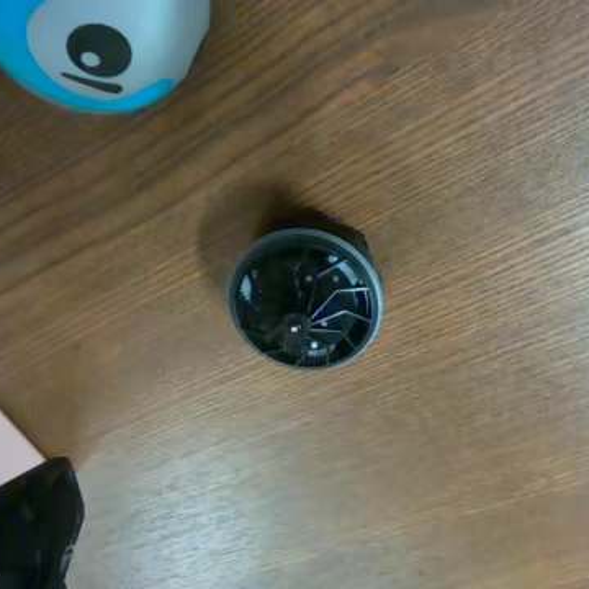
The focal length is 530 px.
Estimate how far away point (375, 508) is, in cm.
24.5
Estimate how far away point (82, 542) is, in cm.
28.2
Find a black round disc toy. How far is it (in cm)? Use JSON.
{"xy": [305, 293], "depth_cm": 17.3}
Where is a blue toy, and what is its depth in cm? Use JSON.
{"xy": [98, 54], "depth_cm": 12.2}
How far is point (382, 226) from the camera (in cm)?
18.7
